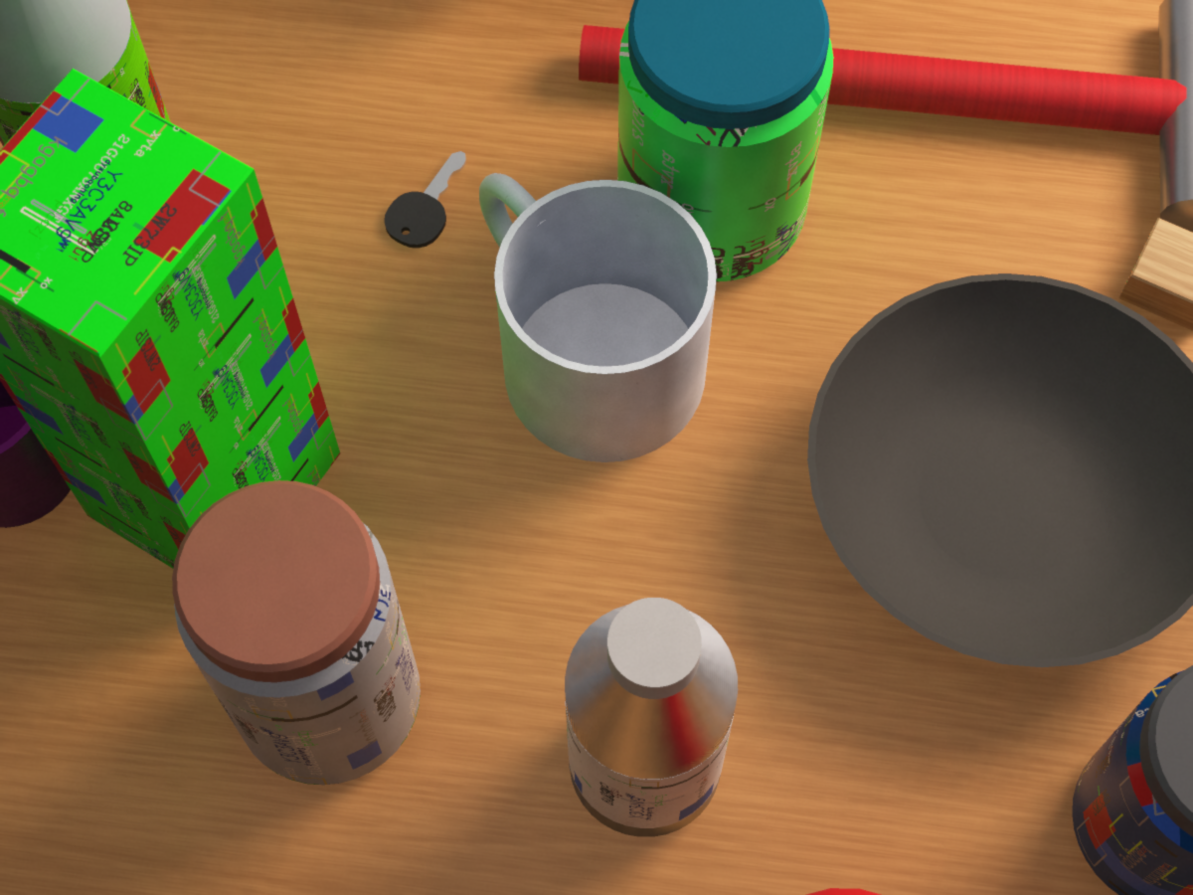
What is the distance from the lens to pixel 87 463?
701 mm

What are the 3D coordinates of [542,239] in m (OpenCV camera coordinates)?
(-0.022, -0.084, 0.772)

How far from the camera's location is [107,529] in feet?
2.566

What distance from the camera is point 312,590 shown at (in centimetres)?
62.2

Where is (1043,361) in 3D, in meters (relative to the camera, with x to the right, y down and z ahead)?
(0.186, -0.036, 0.796)

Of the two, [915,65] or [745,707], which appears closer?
[745,707]

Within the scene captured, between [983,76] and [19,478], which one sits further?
[983,76]

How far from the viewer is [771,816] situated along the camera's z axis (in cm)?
73.3

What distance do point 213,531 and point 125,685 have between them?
0.501ft

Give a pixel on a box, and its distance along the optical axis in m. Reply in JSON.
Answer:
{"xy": [149, 317], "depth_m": 0.585}

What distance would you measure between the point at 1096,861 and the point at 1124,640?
0.271 ft

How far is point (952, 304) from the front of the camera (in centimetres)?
78.7

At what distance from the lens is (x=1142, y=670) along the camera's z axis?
29.77 inches

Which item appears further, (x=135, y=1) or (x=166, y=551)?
(x=135, y=1)

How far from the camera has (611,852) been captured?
727 mm

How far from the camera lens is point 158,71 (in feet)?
2.870

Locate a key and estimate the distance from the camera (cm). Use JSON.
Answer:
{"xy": [423, 209], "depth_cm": 84.0}

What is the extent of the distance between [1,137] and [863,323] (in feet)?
1.188

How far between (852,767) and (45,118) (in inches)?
14.97
